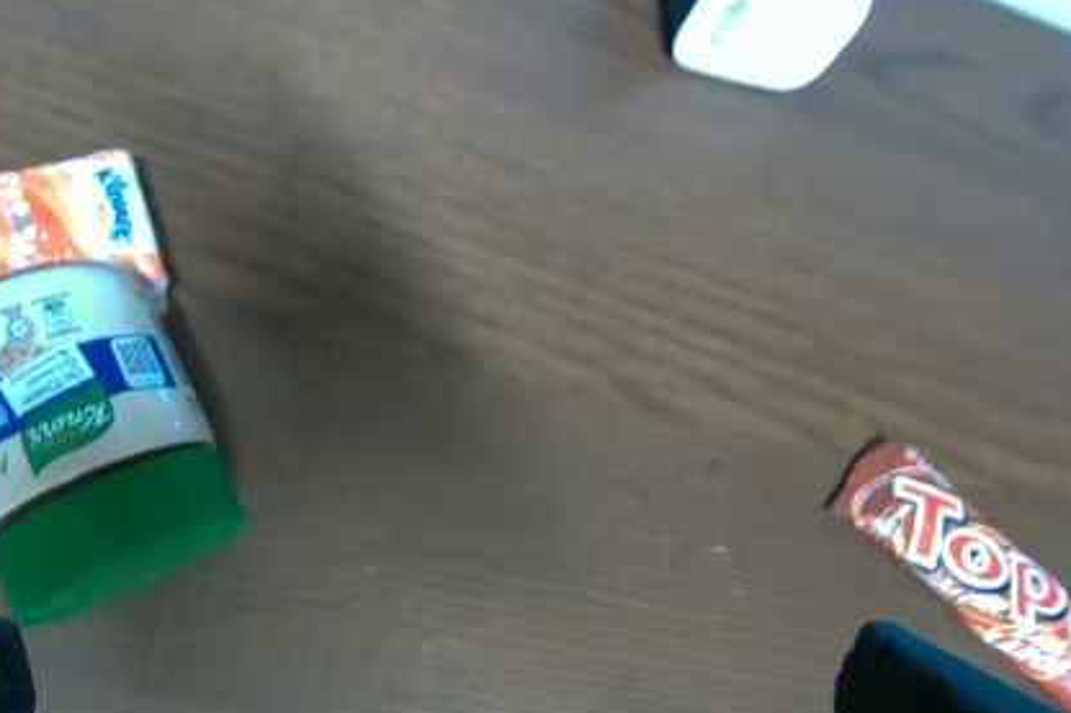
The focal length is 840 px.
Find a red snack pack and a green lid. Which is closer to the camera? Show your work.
Red snack pack: at (899, 500), depth ≈ 35.3 cm
Green lid: at (117, 528), depth ≈ 20.9 cm
Comparison: 20.9 < 35.3
Closer: green lid
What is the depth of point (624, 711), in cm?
30.0
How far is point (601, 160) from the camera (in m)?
0.39
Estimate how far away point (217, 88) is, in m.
0.34
